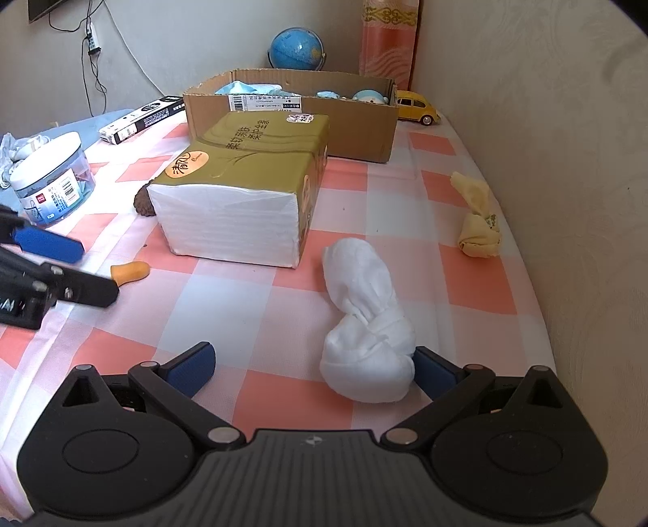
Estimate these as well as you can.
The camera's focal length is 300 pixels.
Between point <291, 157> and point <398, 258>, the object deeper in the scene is point <398, 258>.
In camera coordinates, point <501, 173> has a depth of 25.9 cm.
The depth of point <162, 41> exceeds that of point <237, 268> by 72.7 cm.
